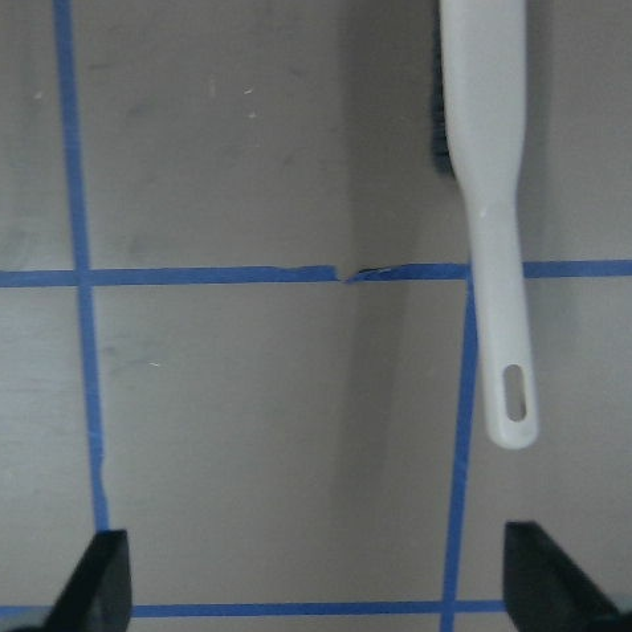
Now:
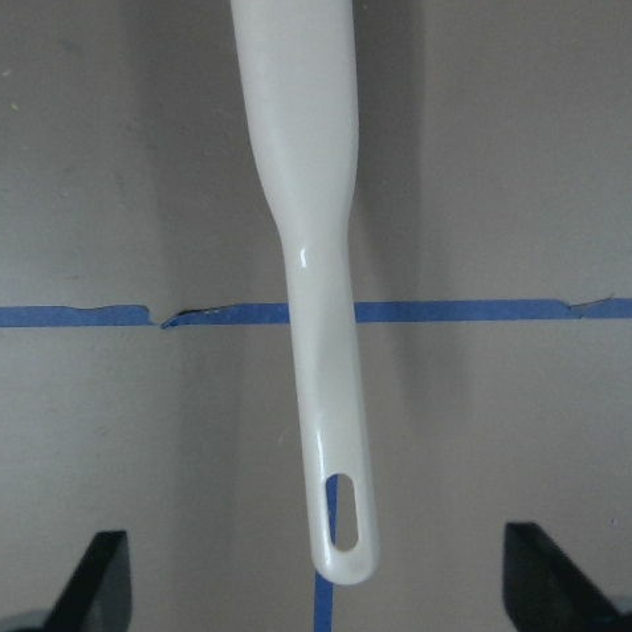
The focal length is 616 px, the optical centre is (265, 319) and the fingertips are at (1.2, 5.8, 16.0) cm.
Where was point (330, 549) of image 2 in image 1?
[504, 420]
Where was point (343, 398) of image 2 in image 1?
[515, 314]
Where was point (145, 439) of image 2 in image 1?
[323, 372]
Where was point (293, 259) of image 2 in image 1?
[475, 217]
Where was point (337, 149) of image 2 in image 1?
[510, 138]
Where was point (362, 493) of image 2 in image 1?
[529, 380]
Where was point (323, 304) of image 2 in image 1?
[499, 247]
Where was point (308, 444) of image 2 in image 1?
[487, 346]
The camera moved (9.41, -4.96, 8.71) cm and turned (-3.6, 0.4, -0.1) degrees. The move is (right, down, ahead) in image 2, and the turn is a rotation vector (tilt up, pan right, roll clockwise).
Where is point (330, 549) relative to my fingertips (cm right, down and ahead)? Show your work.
In image 1: (504, 420)
Lens distortion: small
Without the rotation = (504, 420) rotated by (3.6, -0.4, 0.1) degrees = (497, 381)
Parallax in y = 381 − 549 = -168 px
Pixels from centre = 381 − 319 = 62 px
Depth = (focal length × move down − pixels from centre × move ahead) ÷ parallax = (616 × (-4.96) − 62 × 8.71) ÷ (-168) = (-3055.36 − 540.02) ÷ (-168) = -3595.38 ÷ (-168) = 21.4 cm
Right of the camera = (x − centre x) × depth ÷ focal length = (330 − 265) × 21.4 ÷ 616 = 2.3 cm
Down from the camera = (y − centre y) × depth ÷ focal length = (549 − 319) × 21.4 ÷ 616 = 8.0 cm
From the fingertips = (right, down, depth) − fingertips = (2.3, 8.0, 21.4) − (1.2, 5.8, 16.0) = (1.1, 2.2, 5.4) cm
Is that point where the fingertips would close? no
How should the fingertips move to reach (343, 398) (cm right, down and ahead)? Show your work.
In image 1: (515, 314)
Lens distortion: small
Without the rotation = (515, 314) rotated by (3.6, -0.4, 0.1) degrees = (511, 276)
Parallax in x = 511 − 343 = 168 px
Pixels from centre = 511 − 265 = 246 px
Depth = (focal length × move right − pixels from centre × move ahead) ÷ parallax = (616 × 9.41 − 246 × 8.71) ÷ 168 = (5796.56 − 2142.66) ÷ 168 = 3653.9 ÷ 168 = 21.7 cm
Right of the camera = (x − centre x) × depth ÷ focal length = (343 − 265) × 21.7 ÷ 616 = 2.7 cm
Down from the camera = (y − centre y) × depth ÷ focal length = (398 − 319) × 21.7 ÷ 616 = 2.8 cm
From the fingertips = (right, down, depth) − fingertips = (2.7, 2.8, 21.7) − (1.2, 5.8, 16.0) = (1.5, -3.0, 5.7) cm
Is that point where the fingertips would close? no
